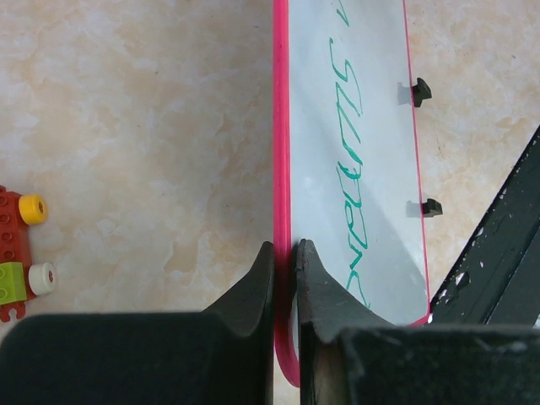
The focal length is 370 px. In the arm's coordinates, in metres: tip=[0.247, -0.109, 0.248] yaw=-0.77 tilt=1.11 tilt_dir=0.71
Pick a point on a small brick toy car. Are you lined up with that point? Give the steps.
Small brick toy car: pixel (8, 282)
Spot straight below the gripper: (249, 272)
Gap right in the image ≈ -0.196 m
Gap up in the image ≈ -0.012 m
Image right, in the arm's axes = (cos(yaw), sin(yaw)) = (cos(-0.77), sin(-0.77)) = (0.718, -0.696)
Image up, in the arm's axes = (-sin(yaw), cos(yaw)) = (0.696, 0.718)
Move = gap right * image right + gap up * image up = -0.196 * (0.718, -0.696) + (-0.012) * (0.696, 0.718) = (-0.149, 0.128) m
Goal = tip + move = (0.247, -0.109) + (-0.149, 0.128) = (0.098, 0.019) m
Length of the move = sqrt((-0.149)^2 + 0.128^2) = 0.196 m
Lined up (within 0.02 m)? 0.196 >= 0.02, so no
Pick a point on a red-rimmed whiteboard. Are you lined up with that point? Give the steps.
Red-rimmed whiteboard: pixel (348, 194)
Spot straight below the gripper: (249, 272)
Gap right in the image ≈ 0.042 m
Gap up in the image ≈ 0.036 m
Image right, in the arm's axes = (cos(yaw), sin(yaw)) = (cos(-0.77), sin(-0.77)) = (0.718, -0.696)
Image up, in the arm's axes = (-sin(yaw), cos(yaw)) = (0.696, 0.718)
Move = gap right * image right + gap up * image up = 0.042 * (0.718, -0.696) + 0.036 * (0.696, 0.718) = (0.055, -0.003) m
Goal = tip + move = (0.247, -0.109) + (0.055, -0.003) = (0.302, -0.112) m
Length of the move = sqrt(0.055^2 + (-0.003)^2) = 0.055 m
Lined up (within 0.02 m)? 0.055 >= 0.02, so no
